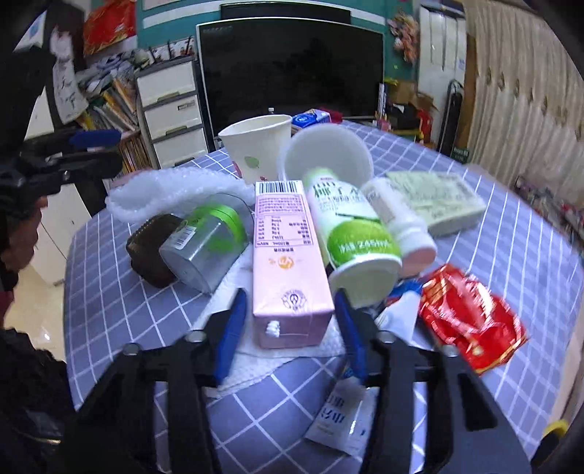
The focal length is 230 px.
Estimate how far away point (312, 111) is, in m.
0.395
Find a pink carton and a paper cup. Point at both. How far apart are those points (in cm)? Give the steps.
Pink carton: pixel (292, 300), depth ≈ 10.0 cm
Paper cup: pixel (254, 142), depth ≈ 19.1 cm
Gap in the image plane ≈ 12.2 cm
Depth gap = 19.1 − 10.0 = 9.1 cm
Total distance = √(gap in the image plane² + depth gap²) = √(12.2² + 9.1²) = 15.2 cm
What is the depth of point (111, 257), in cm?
19.8
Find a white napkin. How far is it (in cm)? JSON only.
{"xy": [254, 362], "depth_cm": 12.0}
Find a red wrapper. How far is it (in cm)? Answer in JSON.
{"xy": [469, 318], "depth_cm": 11.3}
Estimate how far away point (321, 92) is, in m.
1.387
